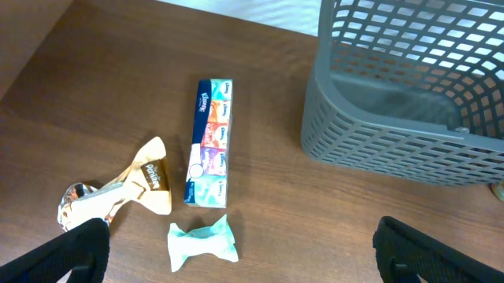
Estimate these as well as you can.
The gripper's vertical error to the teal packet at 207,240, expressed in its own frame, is 268 mm down.
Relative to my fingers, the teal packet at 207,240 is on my left.
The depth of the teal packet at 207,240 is 433 mm.
